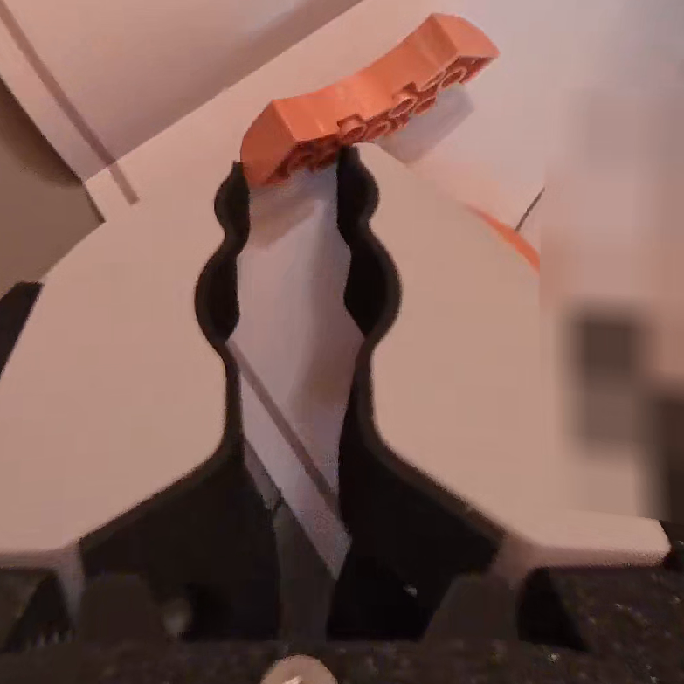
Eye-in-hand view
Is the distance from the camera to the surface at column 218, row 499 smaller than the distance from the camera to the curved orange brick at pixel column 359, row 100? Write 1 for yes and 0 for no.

1

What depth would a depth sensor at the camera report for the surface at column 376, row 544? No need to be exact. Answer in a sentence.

The surface at column 376, row 544 has a depth from the camera of 8 centimeters.

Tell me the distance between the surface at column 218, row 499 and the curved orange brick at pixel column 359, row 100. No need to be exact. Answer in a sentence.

The estimated distance from the curved orange brick at pixel column 359, row 100 to the surface at column 218, row 499 is 8 centimeters.

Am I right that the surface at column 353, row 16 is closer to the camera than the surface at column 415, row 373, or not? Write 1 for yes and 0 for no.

0

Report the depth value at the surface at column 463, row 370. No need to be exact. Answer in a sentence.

The distance from the camera to the surface at column 463, row 370 is 8 centimeters.

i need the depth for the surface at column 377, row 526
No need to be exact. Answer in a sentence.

The range from the camera to the surface at column 377, row 526 is 8 centimeters.

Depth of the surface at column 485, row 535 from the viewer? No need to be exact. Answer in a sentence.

The camera sees the surface at column 485, row 535 at a depth of 7 centimeters.

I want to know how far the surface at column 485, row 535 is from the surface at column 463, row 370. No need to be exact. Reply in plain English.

Straight-line distance, the surface at column 485, row 535 to the surface at column 463, row 370: 2 centimeters.

